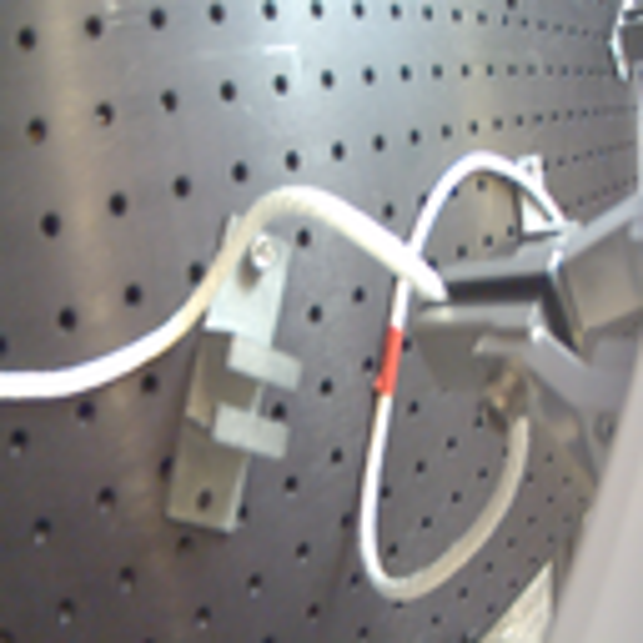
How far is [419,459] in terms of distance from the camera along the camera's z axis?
10.48 inches

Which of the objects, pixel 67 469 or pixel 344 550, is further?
pixel 344 550

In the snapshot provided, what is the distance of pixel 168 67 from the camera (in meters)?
0.18

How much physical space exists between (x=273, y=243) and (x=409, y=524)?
133 millimetres

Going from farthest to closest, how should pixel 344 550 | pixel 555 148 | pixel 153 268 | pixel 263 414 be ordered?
pixel 555 148
pixel 344 550
pixel 263 414
pixel 153 268

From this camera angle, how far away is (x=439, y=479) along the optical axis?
0.28 m

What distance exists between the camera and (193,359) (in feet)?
0.63

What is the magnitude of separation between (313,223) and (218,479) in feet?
0.29

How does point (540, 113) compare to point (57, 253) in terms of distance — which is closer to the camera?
point (57, 253)

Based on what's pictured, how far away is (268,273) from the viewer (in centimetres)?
20.7

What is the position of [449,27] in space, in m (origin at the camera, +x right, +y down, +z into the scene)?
(0.069, -0.126, 0.273)

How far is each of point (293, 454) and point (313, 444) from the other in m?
0.01

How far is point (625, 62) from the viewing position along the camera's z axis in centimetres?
42.6

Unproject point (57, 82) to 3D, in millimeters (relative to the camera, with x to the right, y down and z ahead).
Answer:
(-92, -63, 158)

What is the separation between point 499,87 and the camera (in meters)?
0.30

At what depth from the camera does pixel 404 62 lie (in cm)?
25.3

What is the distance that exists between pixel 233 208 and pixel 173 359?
0.05 m

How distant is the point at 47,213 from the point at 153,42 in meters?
0.06

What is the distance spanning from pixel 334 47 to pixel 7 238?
0.15m

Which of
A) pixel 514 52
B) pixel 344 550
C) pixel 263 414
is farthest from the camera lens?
pixel 514 52

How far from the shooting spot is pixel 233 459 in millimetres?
200

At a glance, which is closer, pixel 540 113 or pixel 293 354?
pixel 293 354

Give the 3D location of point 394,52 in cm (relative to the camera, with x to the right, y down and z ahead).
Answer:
(3.4, -10.2, 24.8)
